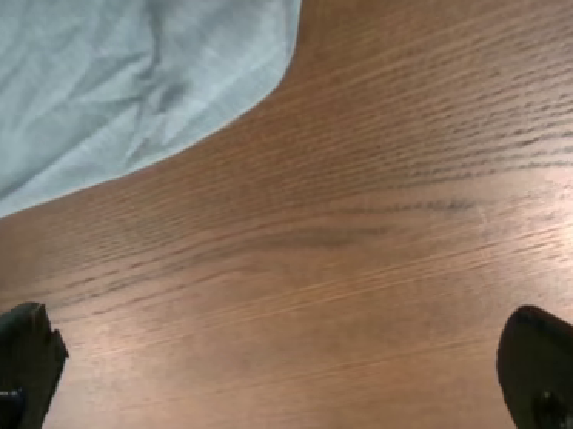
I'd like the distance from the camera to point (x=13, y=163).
approximately 8.4in
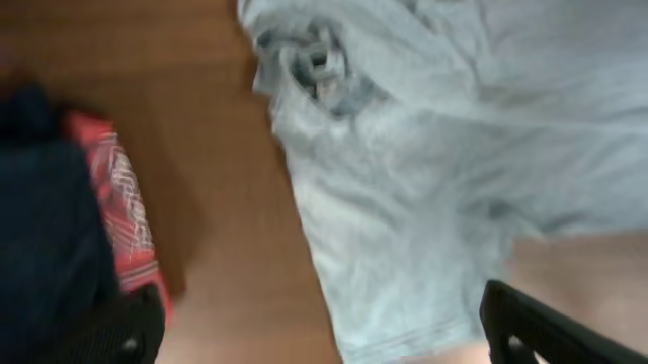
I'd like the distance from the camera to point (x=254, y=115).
approximately 12.4in
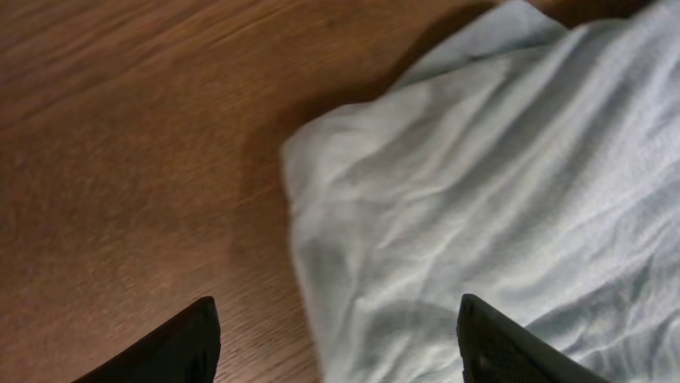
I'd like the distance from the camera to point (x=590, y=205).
approximately 6.0in
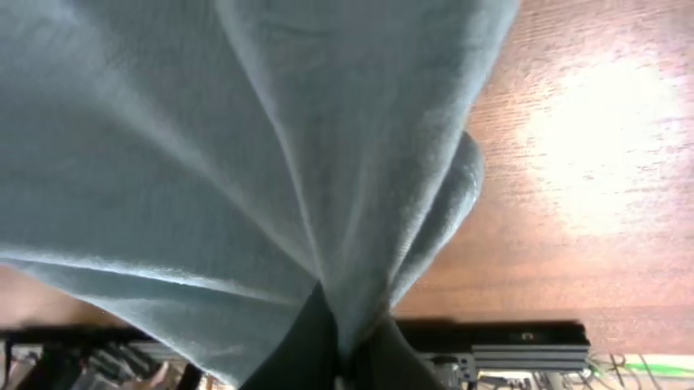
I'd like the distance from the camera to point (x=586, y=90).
approximately 7.2in
